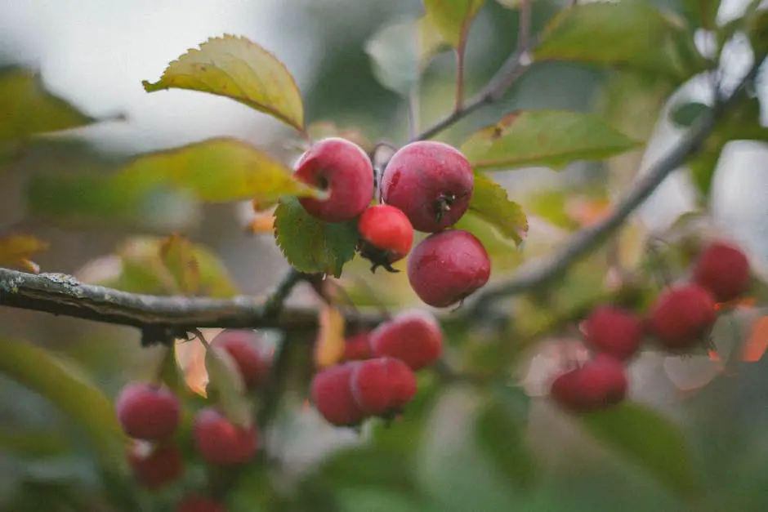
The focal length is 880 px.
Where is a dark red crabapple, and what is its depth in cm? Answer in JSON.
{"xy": [428, 184], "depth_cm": 21.7}
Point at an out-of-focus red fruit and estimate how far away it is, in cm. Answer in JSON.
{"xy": [409, 339], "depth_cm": 27.3}
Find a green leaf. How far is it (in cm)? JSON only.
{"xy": [544, 141], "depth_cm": 25.8}
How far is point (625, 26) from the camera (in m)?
0.314
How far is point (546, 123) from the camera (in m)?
0.257
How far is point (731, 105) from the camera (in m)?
0.332
